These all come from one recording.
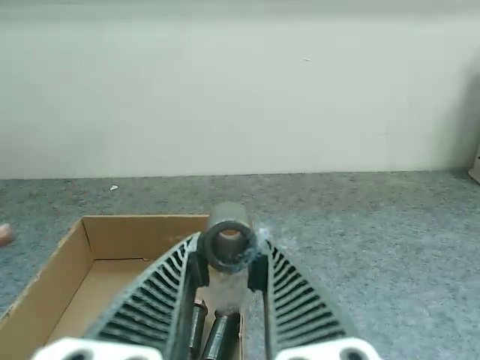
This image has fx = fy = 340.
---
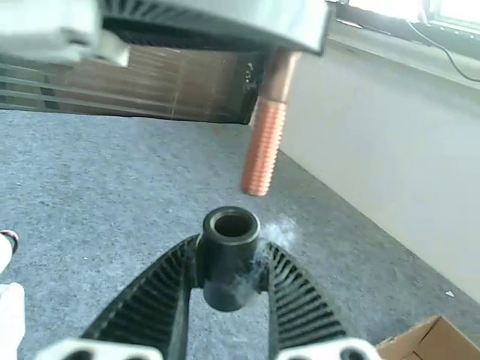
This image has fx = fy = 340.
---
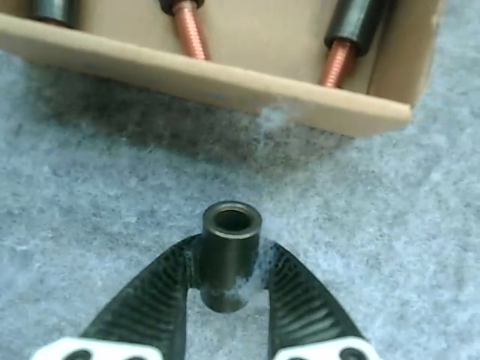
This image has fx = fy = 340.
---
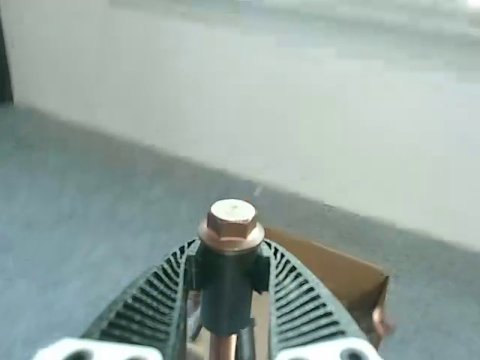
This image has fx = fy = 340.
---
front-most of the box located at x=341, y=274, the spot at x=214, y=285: spot at x=214, y=285
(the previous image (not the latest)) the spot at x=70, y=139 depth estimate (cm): 15
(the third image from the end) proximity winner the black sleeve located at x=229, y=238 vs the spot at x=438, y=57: black sleeve located at x=229, y=238
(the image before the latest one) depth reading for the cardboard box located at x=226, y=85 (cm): 10
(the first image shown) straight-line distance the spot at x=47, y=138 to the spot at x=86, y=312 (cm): 28
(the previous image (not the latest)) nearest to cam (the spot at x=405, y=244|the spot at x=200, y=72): spot at x=200, y=72
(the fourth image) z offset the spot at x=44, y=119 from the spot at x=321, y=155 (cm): 18
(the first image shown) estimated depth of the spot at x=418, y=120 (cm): 44
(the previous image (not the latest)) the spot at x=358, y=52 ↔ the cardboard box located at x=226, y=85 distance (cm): 6
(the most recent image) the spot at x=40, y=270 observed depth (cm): 31
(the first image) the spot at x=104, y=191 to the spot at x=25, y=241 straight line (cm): 11
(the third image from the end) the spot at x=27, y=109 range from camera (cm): 61
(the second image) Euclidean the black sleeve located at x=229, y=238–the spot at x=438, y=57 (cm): 47
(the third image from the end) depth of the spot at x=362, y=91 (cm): 56
